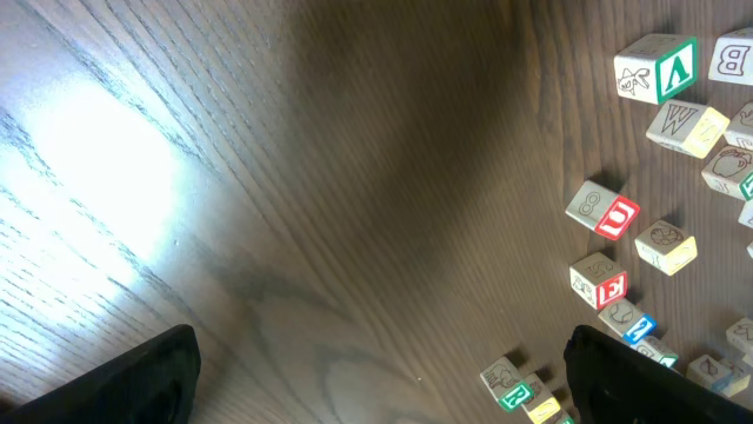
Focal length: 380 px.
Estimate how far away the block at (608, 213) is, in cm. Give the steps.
Actual size ≈ 4.2 cm
Edge pixels: (576, 194), (627, 225)
Size in the image = √((627 − 576)² + (225 − 194)²) = 60 px
Depth = focal length × actual size ÷ size in the image = 380 × 4.2 ÷ 60 = 26.6 cm
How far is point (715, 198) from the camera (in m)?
0.350
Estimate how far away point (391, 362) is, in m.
0.318
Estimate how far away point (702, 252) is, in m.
0.384
